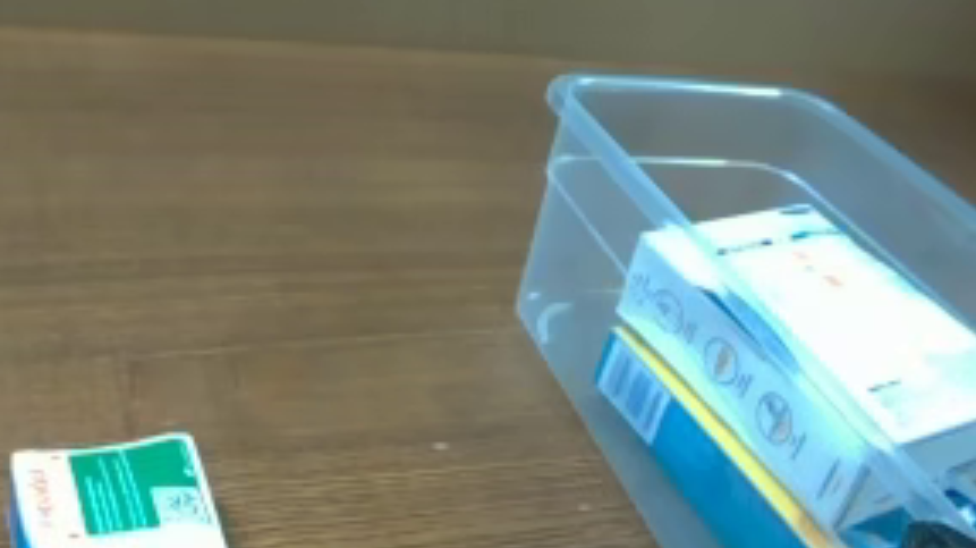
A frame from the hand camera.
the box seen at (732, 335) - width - 11.4 cm
